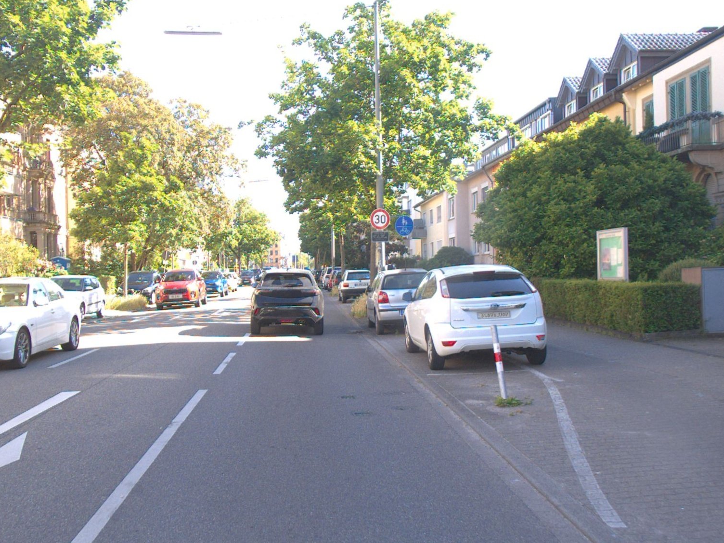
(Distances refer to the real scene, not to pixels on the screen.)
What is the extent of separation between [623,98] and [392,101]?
1293 cm

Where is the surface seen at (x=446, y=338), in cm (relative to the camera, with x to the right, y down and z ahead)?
(122, 91, 1126)

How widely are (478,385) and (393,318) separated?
27.6 ft

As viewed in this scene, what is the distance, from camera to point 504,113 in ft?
78.3

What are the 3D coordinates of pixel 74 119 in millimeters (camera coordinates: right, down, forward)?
(-7697, -3871, 20564)

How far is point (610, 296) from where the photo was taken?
15748mm

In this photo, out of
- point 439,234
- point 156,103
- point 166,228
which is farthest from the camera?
point 439,234

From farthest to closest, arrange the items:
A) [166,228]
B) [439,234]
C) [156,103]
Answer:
[439,234]
[156,103]
[166,228]

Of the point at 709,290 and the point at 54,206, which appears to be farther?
the point at 54,206

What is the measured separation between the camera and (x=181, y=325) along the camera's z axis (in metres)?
21.5

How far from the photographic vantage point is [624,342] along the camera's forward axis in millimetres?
13728

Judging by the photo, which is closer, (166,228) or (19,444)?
(19,444)

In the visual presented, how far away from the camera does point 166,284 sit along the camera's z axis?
1310 inches

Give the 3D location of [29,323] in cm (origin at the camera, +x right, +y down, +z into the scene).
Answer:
(-569, 85, 1314)

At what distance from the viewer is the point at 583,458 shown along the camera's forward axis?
6.14 metres

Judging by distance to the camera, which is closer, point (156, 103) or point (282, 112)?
point (282, 112)

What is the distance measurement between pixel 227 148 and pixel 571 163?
4286 centimetres

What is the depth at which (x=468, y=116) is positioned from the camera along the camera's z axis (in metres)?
23.7

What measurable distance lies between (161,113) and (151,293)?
18.0 metres

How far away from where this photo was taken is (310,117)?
24.7m

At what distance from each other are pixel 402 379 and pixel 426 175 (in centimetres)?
1420

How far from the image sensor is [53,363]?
1334 centimetres

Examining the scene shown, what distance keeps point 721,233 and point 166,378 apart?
1458cm
